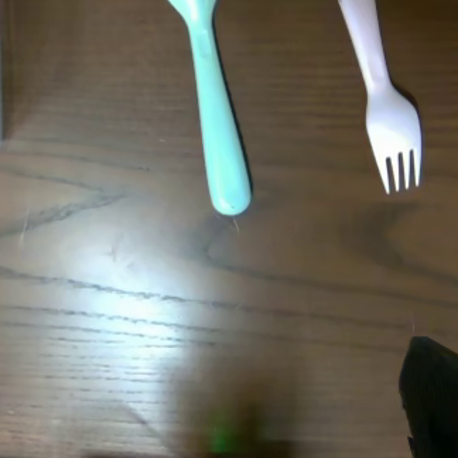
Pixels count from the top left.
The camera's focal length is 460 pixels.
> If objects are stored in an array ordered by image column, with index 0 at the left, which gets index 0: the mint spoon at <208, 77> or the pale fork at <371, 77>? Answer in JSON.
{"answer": "the mint spoon"}
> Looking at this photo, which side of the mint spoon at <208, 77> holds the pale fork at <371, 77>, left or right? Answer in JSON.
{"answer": "right"}
